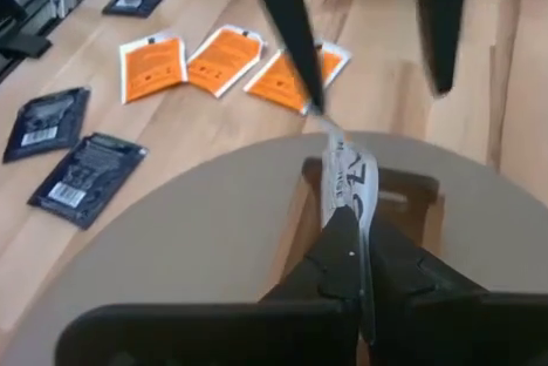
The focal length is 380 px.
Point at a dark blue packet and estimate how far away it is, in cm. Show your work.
Position in the image: (76, 191)
Edge pixels: (57, 215), (117, 139)
Apparent size = sqrt((117 - 57)^2 + (215 - 139)^2) = 97 px
True size ≈ 7.3 cm
Depth = focal length * true size / apparent size = 380 * 7.3 / 97 = 28.6 cm
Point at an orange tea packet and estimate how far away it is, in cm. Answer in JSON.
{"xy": [273, 85], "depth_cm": 33.3}
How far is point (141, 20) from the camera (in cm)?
42.2
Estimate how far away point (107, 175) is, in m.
0.297
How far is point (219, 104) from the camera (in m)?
0.330
